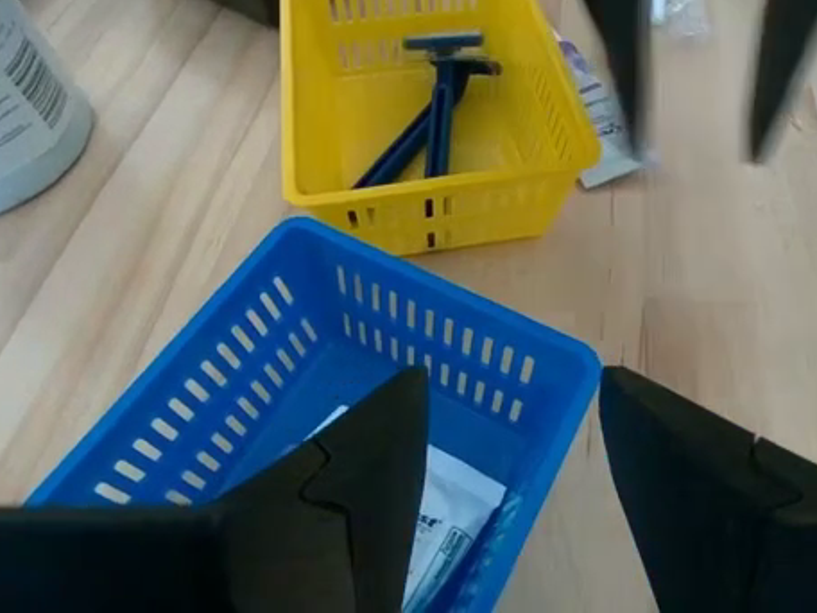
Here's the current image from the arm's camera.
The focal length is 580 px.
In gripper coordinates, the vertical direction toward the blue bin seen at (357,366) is down.
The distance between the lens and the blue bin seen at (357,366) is 9 inches.
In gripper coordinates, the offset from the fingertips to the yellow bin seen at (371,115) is 2 inches to the left, 2 inches up and 8 inches forward.
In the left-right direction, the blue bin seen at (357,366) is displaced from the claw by 2 inches to the left.
